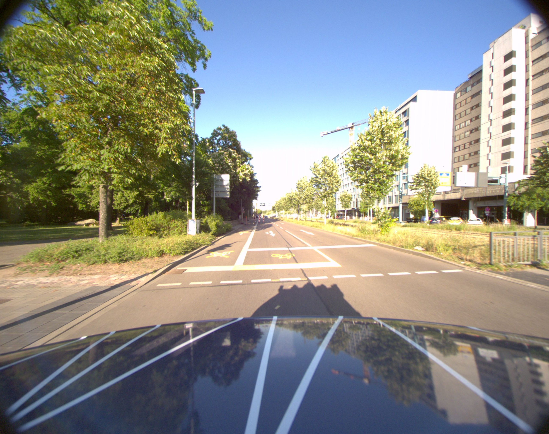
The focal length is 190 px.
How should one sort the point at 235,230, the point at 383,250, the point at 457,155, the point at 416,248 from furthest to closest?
the point at 457,155
the point at 235,230
the point at 383,250
the point at 416,248

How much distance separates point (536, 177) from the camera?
13.0 meters

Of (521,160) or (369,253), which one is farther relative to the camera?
(521,160)

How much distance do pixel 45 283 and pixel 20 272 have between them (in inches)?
62.8

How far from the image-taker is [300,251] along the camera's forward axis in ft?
28.9

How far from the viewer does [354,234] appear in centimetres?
1274

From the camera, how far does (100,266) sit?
5530 mm

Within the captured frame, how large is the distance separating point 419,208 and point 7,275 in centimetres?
5022

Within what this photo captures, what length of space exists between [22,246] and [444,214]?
233 feet

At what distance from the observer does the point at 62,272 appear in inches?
216

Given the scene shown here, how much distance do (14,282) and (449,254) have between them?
1270 centimetres

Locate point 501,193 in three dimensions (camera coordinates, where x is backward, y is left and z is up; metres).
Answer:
(-30.28, -35.60, 3.66)

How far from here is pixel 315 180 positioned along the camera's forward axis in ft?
71.4

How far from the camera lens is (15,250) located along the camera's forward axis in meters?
8.90

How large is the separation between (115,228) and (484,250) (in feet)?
105

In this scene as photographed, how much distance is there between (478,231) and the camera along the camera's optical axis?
50.0ft

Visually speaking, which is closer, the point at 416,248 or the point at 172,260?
the point at 172,260

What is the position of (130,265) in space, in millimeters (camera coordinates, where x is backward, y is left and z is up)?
(-6006, 4462, -1494)

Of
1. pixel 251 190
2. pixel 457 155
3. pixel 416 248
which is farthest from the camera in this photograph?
pixel 457 155

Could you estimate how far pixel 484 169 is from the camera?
41791 millimetres

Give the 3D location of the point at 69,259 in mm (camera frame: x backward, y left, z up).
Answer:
(-5920, 6238, -1298)

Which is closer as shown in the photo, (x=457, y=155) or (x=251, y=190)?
(x=251, y=190)

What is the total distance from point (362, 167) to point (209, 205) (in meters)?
17.8
